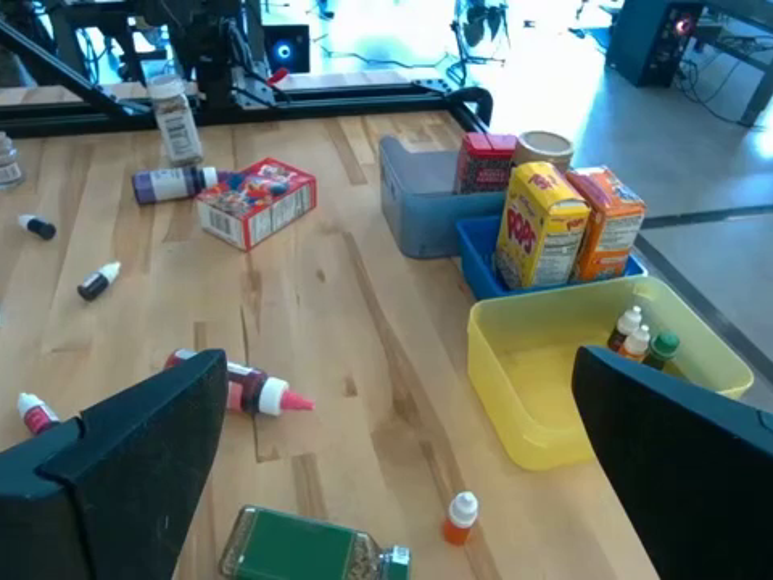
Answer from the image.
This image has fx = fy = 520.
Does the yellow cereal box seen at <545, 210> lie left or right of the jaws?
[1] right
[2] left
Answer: 1
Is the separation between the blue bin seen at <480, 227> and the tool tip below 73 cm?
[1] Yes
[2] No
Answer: 1
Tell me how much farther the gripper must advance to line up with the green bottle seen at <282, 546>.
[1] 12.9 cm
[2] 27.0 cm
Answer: 1
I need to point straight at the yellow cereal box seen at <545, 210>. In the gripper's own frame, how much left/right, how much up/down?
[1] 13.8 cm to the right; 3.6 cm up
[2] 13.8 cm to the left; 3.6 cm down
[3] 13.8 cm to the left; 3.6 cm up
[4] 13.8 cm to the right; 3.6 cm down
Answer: 4
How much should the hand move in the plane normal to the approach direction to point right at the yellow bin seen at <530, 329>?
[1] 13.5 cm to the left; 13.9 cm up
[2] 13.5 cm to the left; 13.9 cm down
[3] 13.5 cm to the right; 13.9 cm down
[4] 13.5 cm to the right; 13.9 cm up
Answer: 3
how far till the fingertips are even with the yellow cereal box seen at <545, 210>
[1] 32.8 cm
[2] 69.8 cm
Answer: 1
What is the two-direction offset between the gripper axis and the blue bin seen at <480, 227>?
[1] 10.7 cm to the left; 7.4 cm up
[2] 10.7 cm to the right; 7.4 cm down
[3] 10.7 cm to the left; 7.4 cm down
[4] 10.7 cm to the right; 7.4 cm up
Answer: 2
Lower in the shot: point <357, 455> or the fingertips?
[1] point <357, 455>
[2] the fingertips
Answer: 1
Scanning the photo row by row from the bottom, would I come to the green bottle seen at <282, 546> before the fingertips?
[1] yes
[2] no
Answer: 1
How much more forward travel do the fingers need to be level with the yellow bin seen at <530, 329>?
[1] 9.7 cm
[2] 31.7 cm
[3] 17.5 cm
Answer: 2
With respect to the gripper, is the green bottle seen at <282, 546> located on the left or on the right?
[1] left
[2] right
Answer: 1
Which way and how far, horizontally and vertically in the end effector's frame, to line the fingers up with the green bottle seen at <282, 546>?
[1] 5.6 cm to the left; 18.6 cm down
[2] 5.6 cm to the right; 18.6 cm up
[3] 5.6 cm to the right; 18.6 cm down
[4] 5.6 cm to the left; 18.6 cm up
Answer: 1
